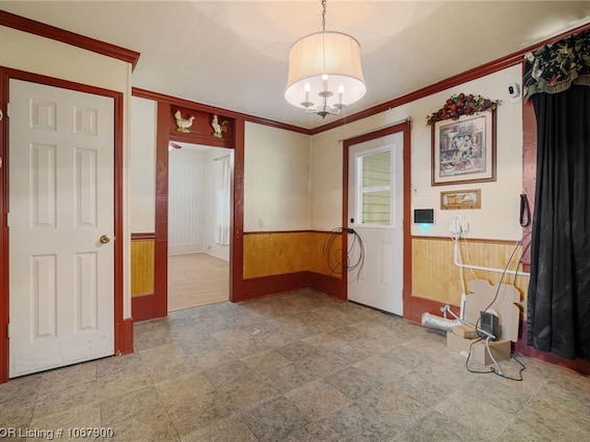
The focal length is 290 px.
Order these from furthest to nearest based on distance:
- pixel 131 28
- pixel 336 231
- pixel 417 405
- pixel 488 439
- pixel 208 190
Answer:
pixel 208 190, pixel 336 231, pixel 131 28, pixel 417 405, pixel 488 439

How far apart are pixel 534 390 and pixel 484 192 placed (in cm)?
158

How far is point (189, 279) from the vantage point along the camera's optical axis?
507 cm

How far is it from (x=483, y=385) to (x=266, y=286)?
2.78 meters

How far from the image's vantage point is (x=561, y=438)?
1559 mm

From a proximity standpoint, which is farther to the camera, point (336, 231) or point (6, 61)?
point (336, 231)

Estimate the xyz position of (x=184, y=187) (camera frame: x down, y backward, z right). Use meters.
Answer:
(-0.92, -7.85, -3.01)

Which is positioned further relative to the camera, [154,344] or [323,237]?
[323,237]

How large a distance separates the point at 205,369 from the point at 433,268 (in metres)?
2.39

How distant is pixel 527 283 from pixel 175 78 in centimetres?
377

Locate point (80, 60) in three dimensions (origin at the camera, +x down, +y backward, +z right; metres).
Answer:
(-1.26, -2.26, -1.68)

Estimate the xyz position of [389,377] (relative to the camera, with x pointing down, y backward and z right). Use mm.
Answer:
(1142, -2129, 685)

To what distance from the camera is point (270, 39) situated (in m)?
2.26

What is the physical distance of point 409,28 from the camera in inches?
84.0

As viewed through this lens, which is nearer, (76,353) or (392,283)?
(76,353)

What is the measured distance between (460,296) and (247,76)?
3.01 m

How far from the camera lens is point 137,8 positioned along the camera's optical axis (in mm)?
1950

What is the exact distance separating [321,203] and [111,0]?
130 inches

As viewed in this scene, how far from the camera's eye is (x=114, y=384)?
199 cm

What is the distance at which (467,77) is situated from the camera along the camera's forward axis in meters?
2.79

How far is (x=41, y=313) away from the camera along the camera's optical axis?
212 centimetres

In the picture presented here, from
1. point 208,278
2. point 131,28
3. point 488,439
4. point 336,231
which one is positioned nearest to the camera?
point 488,439

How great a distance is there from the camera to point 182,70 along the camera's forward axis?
2.77m
